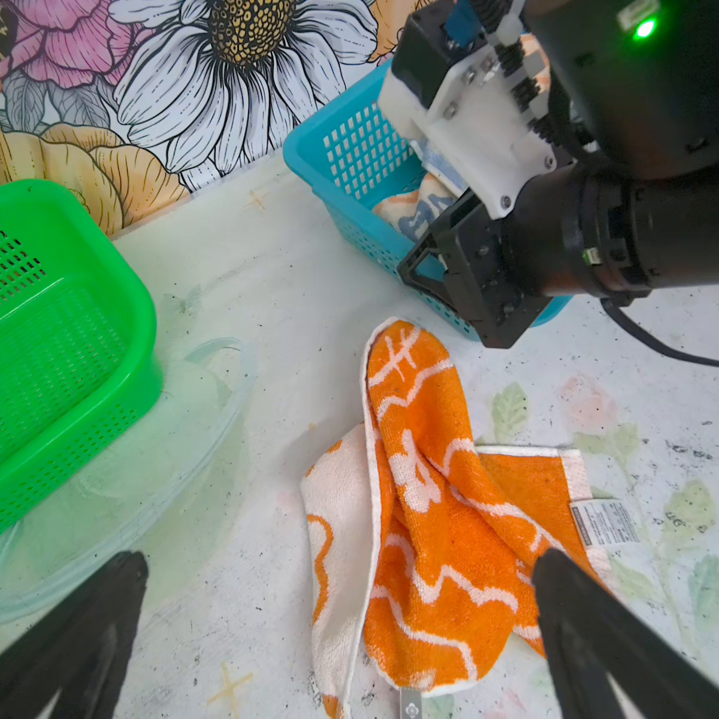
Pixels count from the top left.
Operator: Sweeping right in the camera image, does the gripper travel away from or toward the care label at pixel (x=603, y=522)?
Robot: Toward.
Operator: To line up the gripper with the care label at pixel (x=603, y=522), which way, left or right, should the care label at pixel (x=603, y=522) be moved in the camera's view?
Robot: Left.
